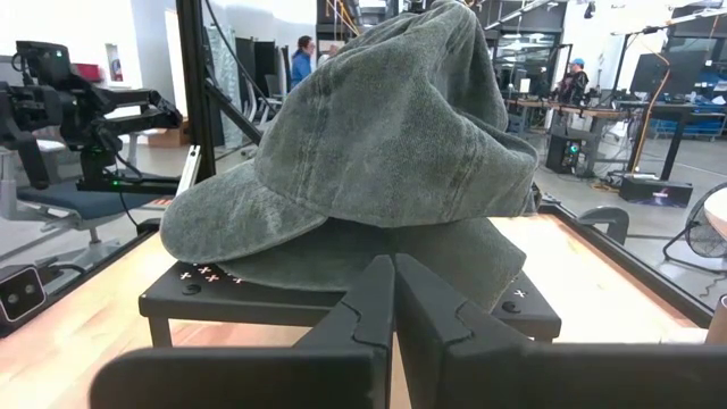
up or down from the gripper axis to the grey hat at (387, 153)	up
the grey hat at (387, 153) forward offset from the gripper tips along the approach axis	53 millimetres
